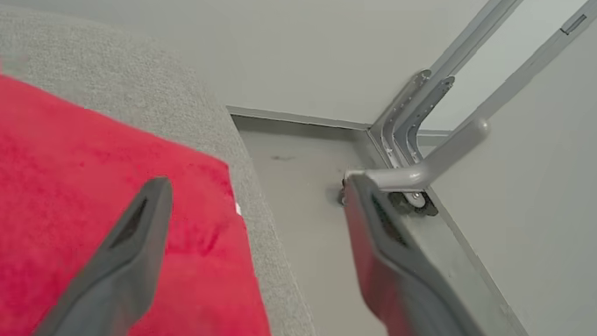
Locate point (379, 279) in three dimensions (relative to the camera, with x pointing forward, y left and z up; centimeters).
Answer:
(8.7, -1.5, -2.2)

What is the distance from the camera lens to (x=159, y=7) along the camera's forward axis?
21.64 inches

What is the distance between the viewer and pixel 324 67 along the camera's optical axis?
28.85 inches

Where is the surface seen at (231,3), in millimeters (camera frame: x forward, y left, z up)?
(581, 94, 229)

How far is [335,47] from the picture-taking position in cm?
70.5

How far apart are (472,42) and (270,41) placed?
1.150 feet

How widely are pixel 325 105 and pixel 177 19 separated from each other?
333 mm

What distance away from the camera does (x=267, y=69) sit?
2.284 feet

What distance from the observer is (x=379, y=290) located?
0.288 feet

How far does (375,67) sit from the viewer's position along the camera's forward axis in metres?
0.77

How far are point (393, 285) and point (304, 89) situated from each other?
2.283 ft

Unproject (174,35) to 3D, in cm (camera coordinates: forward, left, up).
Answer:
(59.2, 17.7, 18.9)

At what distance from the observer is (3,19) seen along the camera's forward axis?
0.831 ft

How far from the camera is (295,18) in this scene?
0.64 metres

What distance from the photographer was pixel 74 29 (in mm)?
278
